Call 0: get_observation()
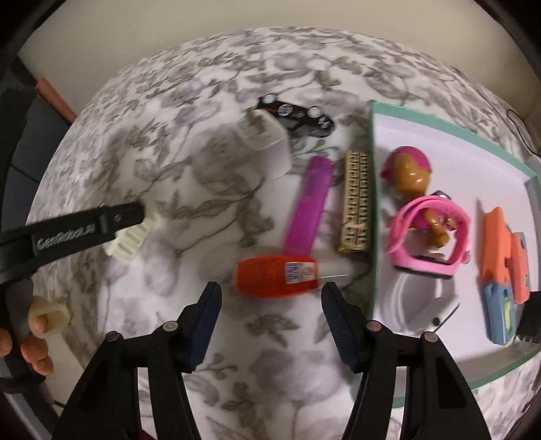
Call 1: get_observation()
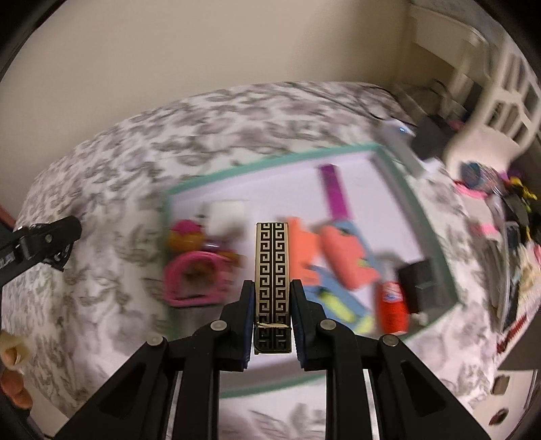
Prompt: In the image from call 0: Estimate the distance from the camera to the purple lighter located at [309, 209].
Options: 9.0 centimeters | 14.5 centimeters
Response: 14.5 centimeters

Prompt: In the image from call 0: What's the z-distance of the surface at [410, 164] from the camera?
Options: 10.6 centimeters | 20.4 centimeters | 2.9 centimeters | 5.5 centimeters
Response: 10.6 centimeters

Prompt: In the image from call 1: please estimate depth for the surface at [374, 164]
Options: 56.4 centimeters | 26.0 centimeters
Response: 26.0 centimeters

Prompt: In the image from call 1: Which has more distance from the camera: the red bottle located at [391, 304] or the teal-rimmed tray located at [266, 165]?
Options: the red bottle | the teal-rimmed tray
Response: the teal-rimmed tray

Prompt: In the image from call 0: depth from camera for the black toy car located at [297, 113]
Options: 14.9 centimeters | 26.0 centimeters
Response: 14.9 centimeters

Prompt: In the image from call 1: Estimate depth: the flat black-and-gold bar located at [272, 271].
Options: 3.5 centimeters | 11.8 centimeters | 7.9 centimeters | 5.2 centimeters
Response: 11.8 centimeters

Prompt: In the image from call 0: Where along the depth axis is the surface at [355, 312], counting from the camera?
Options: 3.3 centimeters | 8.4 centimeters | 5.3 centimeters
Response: 8.4 centimeters

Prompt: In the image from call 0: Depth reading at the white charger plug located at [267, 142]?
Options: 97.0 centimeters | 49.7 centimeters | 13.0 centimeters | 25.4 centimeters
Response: 13.0 centimeters

